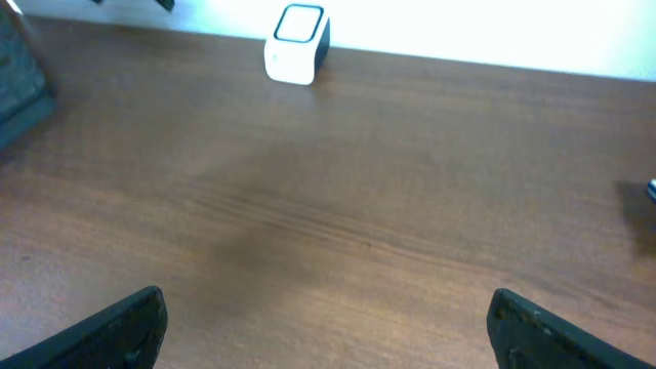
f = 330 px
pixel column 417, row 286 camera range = 33.9 centimeters.
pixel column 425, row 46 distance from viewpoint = 61.4 centimeters.
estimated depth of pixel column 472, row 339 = 30.4 centimeters.
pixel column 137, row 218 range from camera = 41.1 centimeters.
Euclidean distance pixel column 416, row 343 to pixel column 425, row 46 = 51.8 centimeters.
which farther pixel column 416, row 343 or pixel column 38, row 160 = Pixel column 38, row 160.
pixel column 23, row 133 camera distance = 53.3 centimeters.
